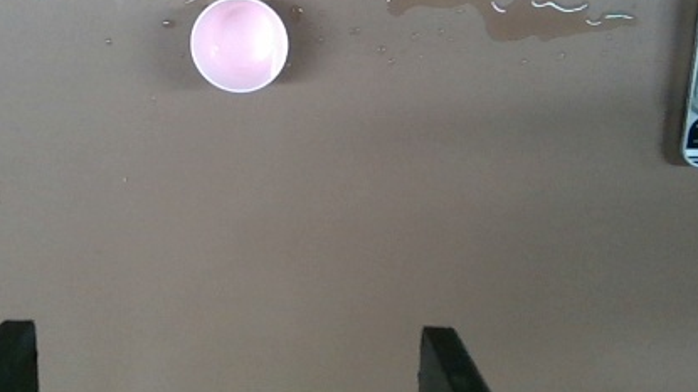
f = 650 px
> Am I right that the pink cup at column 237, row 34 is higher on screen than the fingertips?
Yes.
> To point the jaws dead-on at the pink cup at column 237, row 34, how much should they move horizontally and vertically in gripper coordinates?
1.9 cm to the left, then 9.7 cm up.
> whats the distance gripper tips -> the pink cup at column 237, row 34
~41.7 cm.
